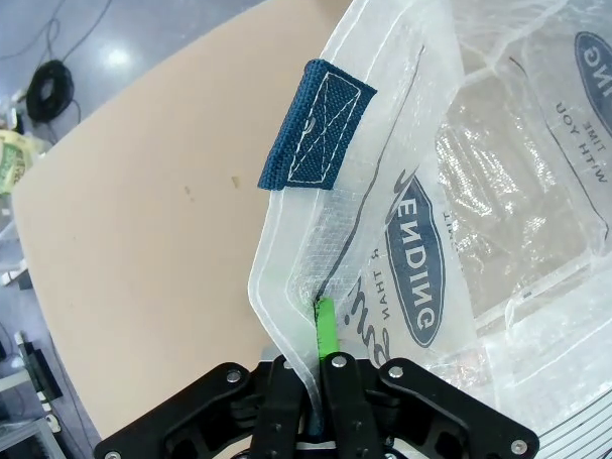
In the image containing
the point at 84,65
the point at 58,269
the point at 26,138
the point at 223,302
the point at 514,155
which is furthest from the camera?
the point at 84,65

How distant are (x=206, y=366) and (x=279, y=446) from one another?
35.1 centimetres

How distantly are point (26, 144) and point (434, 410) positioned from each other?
6.147ft

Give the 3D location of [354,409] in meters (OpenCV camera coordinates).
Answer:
(0.013, 0.047, 0.087)

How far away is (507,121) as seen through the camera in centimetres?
32.8

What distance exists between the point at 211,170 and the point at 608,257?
0.46 metres

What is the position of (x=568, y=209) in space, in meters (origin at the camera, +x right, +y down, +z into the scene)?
(0.276, -0.023, 0.316)

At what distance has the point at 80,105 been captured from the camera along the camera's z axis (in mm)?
1481

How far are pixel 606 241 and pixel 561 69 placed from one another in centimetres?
19.7

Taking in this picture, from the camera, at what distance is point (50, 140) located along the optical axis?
1.52 meters

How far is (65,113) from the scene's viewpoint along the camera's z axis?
1503 millimetres

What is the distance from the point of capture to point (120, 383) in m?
0.42

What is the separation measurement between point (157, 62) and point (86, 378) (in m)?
1.39

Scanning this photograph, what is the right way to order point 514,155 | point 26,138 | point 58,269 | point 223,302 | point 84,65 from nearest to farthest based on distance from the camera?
point 514,155 < point 223,302 < point 58,269 < point 26,138 < point 84,65

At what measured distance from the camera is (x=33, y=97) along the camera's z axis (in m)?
1.54

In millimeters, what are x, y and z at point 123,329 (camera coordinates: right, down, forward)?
(-232, 126, 413)

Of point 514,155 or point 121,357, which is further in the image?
point 121,357

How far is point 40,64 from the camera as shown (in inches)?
61.35

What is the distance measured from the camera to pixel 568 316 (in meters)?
0.31

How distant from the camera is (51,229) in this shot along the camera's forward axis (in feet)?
1.44

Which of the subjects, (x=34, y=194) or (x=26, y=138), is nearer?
(x=34, y=194)

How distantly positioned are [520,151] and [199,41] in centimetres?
38.7

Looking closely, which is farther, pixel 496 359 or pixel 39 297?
pixel 39 297
